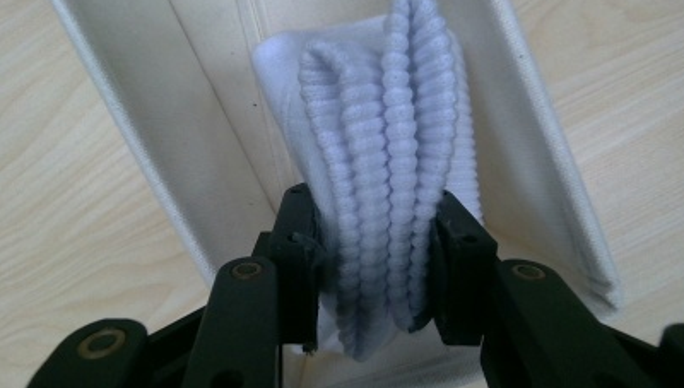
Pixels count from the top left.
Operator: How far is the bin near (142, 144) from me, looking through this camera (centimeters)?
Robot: 9.7
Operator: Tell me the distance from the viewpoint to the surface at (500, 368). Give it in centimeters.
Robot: 6.9
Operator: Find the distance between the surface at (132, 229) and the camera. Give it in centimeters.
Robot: 20.6
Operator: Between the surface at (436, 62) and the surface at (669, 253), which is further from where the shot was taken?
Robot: surface at (669, 253)
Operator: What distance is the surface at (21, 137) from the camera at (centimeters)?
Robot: 20.2
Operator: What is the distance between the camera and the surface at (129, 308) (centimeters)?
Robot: 21.2
